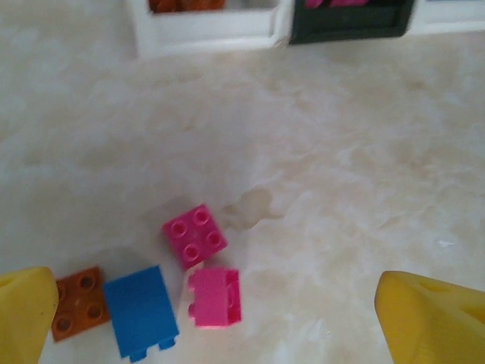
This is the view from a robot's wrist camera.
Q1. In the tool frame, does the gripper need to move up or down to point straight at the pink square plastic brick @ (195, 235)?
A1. down

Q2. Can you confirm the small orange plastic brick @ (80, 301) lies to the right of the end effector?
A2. no

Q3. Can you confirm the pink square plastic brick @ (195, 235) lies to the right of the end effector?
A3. no

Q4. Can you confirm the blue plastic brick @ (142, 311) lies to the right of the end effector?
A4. no

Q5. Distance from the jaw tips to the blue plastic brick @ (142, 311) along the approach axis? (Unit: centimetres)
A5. 5.3 cm

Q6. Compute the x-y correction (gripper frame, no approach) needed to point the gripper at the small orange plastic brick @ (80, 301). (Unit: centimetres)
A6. left by 7.4 cm, then down by 7.3 cm

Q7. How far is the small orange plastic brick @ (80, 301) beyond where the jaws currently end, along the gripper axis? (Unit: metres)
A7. 0.058 m

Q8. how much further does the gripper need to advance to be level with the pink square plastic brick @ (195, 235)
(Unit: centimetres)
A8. 9.6 cm

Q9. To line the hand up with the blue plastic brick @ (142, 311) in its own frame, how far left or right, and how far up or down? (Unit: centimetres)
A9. left by 3.9 cm, then down by 7.3 cm

